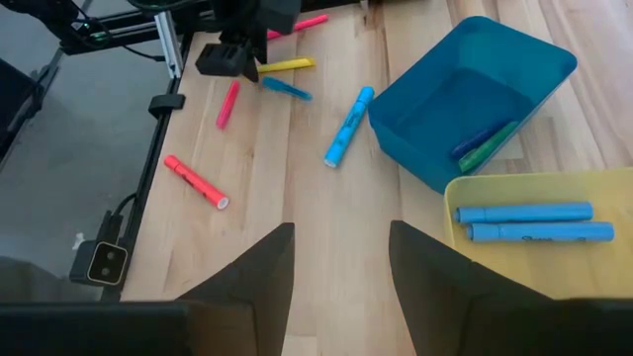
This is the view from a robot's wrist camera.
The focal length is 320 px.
Which side of the image would the yellow bin at (534, 269) move toward on its way to the light-blue marker at (349, 126), the left or the right?
left
Which way, left or right, should the light-blue marker at (349, 126) be dragged across the image to reach the blue bin at (475, 99)?
right
Moving the yellow bin at (534, 269) toward the light-blue marker at (349, 126): up or down, as seen in the picture?
up
moving the gripper 53 centimeters forward: do the fingertips end up past the light-blue marker at (349, 126)? True or false?
True.
On the screen, to get to the blue bin at (475, 99), which vertical direction does the yellow bin at (534, 269) need to take?
up
